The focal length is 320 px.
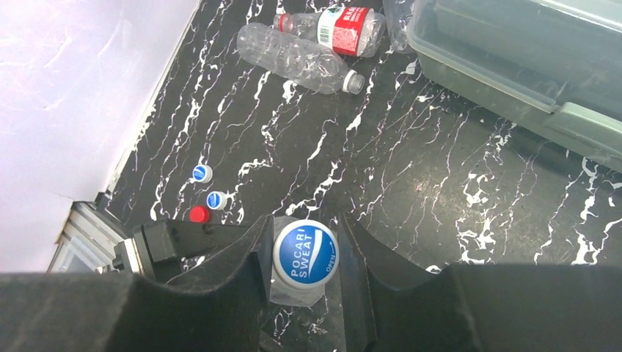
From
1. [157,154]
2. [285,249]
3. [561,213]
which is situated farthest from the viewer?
[157,154]

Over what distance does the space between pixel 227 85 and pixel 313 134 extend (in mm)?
189

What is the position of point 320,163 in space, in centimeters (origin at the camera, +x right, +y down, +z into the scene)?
(1.3, -2.4, 48.3)

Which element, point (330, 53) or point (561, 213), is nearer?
point (561, 213)

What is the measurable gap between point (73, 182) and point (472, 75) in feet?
2.328

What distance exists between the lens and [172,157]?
0.580 m

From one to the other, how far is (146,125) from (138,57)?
132 millimetres

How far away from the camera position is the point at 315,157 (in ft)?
1.598

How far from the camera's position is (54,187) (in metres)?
0.594

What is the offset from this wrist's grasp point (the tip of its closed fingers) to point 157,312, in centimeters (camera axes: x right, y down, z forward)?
(-1.4, -0.5, -11.6)

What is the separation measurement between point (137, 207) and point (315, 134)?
14.54 inches

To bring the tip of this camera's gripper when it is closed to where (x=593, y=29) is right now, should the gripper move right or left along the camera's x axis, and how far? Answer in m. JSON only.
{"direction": "right", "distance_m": 0.199}

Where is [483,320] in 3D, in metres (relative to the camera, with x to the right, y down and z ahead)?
(0.017, 0.014, 0.030)

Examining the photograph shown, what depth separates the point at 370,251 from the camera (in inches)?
3.72

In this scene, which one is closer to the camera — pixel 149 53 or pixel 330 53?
pixel 330 53

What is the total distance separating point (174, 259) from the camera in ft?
0.584

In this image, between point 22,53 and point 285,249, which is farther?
point 22,53

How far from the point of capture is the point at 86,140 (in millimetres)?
604

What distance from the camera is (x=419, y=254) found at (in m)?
0.422

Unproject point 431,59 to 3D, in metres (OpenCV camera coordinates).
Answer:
(0.136, -0.136, 0.359)

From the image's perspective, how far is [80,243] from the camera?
636 mm

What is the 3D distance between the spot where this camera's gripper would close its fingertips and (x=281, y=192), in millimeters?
352

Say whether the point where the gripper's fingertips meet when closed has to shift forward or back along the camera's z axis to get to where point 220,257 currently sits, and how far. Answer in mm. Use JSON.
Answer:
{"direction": "back", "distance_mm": 58}

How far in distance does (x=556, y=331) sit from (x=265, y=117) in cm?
51.8

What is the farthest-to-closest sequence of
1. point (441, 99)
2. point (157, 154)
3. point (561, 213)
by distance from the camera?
point (157, 154) > point (441, 99) > point (561, 213)

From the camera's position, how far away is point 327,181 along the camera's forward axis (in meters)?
0.476

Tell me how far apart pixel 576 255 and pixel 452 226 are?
0.137 m
